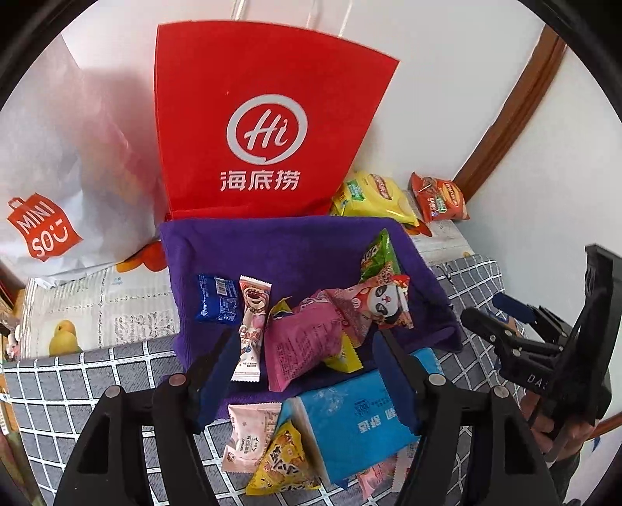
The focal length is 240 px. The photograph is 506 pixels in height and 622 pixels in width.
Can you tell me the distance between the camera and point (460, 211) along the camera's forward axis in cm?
50.4

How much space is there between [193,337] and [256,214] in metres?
0.17

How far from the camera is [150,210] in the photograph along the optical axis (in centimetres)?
24.8

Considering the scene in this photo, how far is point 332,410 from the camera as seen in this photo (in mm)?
168

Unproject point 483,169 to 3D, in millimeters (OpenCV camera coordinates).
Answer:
(478, -271, 472)

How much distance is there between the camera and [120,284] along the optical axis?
9.09 inches

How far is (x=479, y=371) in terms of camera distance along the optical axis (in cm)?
28.1

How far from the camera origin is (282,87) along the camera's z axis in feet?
0.56

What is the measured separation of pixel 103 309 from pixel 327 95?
0.34 meters

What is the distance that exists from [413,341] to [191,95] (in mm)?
357

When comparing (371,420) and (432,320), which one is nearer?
(371,420)

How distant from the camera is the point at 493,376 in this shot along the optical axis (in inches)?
10.96

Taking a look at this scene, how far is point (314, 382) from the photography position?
195 mm

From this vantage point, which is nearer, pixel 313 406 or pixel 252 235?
pixel 313 406

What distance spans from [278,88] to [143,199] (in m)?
0.20

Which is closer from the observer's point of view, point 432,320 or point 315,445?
point 315,445

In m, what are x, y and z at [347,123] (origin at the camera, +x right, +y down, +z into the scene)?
(0.044, -0.160, 0.223)

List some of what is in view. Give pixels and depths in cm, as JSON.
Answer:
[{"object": "bear-print bar", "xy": [253, 323], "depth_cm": 22.8}, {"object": "red paper bag", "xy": [264, 129], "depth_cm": 20.8}, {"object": "green packet", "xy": [379, 257], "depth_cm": 29.5}, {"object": "panda packet", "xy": [379, 308], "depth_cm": 23.8}, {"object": "purple towel", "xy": [292, 253], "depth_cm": 31.6}, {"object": "pink pouch", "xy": [299, 335], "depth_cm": 19.9}]
